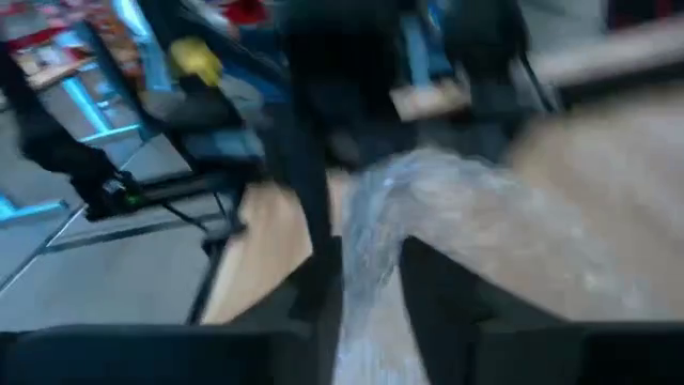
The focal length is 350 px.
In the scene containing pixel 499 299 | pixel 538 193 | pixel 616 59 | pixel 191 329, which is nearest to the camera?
pixel 191 329

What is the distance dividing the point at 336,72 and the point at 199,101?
7.2 centimetres

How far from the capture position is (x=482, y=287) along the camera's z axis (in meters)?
0.070

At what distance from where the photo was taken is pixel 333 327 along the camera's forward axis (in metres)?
0.077

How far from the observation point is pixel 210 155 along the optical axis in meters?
0.200

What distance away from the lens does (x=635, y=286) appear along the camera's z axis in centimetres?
25.6

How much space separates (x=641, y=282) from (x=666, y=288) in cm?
1.4

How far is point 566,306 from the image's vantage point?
252 mm

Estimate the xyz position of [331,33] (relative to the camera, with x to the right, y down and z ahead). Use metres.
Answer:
(-0.004, -0.070, 0.151)

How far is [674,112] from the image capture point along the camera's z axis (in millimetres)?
404

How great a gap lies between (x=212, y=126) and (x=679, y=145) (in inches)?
18.07

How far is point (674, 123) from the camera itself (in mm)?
389

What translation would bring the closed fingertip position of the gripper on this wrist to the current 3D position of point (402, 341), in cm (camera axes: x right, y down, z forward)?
(3.6, 9.6, 15.8)

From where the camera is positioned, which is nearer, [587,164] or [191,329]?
[191,329]

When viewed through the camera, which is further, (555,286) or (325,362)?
(555,286)

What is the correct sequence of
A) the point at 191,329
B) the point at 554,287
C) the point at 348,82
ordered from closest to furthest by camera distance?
the point at 191,329
the point at 348,82
the point at 554,287

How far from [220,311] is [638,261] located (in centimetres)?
37.6

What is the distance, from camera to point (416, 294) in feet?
0.287

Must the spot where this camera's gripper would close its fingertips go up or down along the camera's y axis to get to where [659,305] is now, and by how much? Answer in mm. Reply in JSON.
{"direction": "down", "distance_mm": 60}

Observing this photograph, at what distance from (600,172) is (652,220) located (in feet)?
0.260

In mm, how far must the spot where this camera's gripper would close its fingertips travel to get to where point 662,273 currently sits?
282

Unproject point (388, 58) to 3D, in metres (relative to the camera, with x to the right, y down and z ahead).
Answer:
(0.022, -0.064, 0.164)

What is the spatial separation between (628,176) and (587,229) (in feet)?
0.307

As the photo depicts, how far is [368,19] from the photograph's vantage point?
0.486 ft

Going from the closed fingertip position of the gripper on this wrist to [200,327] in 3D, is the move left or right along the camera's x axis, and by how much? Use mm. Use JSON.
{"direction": "left", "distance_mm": 25}

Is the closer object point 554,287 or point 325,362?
point 325,362

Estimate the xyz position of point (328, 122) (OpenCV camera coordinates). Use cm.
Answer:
(-0.7, -3.6, 17.6)
